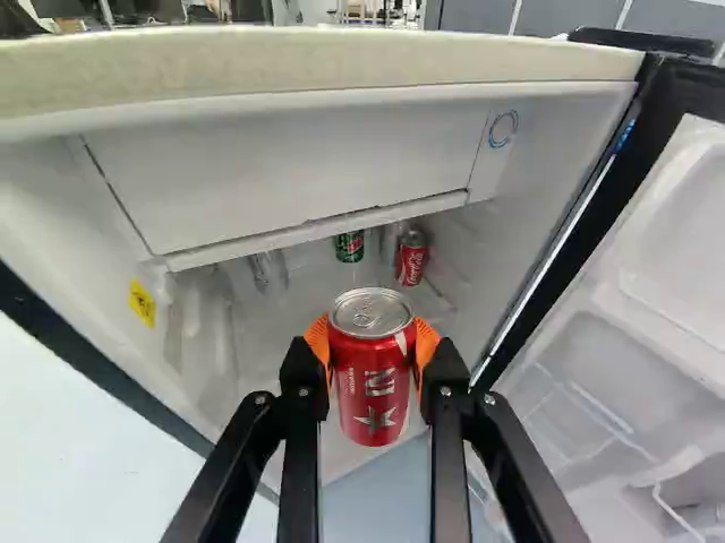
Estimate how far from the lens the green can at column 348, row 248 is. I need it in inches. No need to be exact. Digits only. 23
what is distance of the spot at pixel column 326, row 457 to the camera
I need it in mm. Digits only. 617
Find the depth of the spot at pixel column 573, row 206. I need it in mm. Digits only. 292
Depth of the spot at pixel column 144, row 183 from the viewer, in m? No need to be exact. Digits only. 0.18
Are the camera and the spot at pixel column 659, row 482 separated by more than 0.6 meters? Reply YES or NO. NO
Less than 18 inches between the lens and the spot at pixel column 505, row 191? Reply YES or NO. YES
